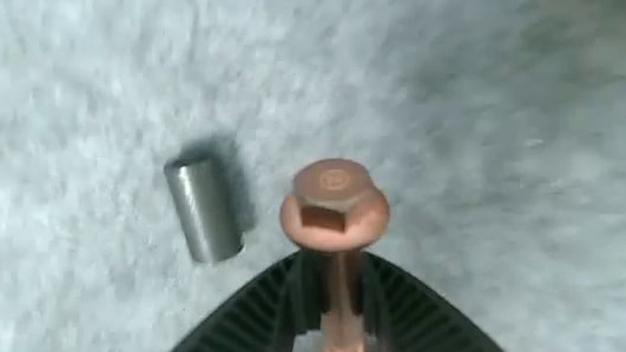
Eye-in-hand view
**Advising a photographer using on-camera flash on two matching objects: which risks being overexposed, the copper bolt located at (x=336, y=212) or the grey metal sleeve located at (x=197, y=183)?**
the copper bolt

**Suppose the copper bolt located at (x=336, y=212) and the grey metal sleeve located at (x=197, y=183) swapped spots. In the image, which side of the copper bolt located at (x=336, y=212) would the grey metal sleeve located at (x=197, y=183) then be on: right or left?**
right

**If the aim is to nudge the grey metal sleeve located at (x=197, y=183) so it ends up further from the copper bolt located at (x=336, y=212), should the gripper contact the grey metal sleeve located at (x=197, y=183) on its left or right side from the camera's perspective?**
right

